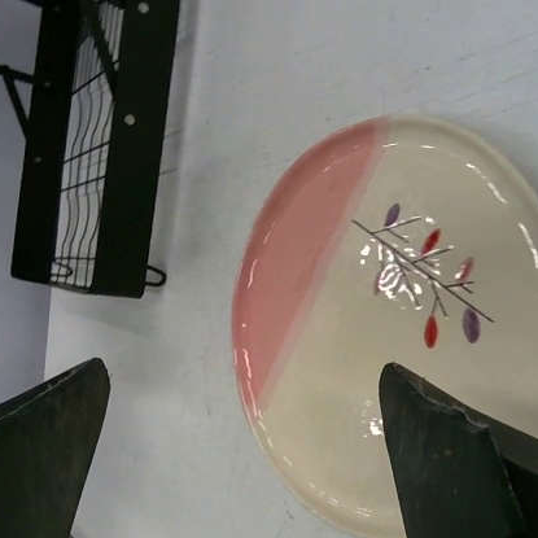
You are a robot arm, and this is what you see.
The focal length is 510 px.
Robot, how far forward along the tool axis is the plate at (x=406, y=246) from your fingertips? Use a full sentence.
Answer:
In the gripper's forward direction, the gap from the tips to the plate measures 99 mm.
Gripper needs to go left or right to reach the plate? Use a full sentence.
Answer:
The side of the gripper that the plate is on is the right.
